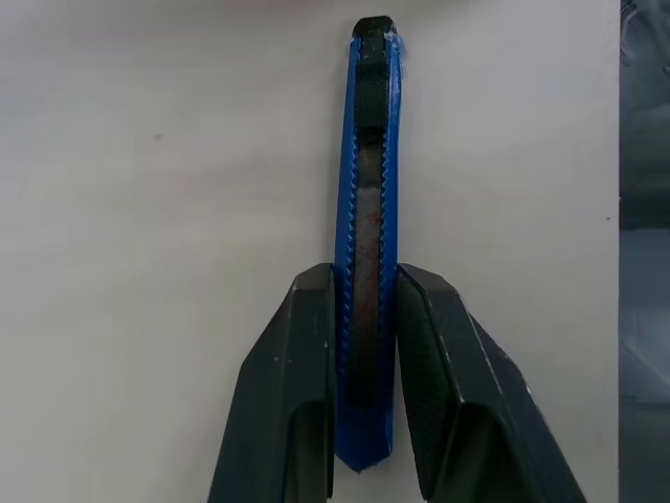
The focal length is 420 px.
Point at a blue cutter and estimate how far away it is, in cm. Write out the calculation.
Pixel: (365, 198)
Edge pixels: (335, 243), (396, 244)
Size in pixels = sqrt((396 - 335)**2 + (244 - 243)**2) = 61 px
Real size ~ 1.5 cm
Distance = focal length * real size / size in pixels = 420 * 1.5 / 61 = 10.3 cm
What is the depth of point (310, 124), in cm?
11.9
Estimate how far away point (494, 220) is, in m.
0.102
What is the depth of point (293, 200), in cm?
11.3
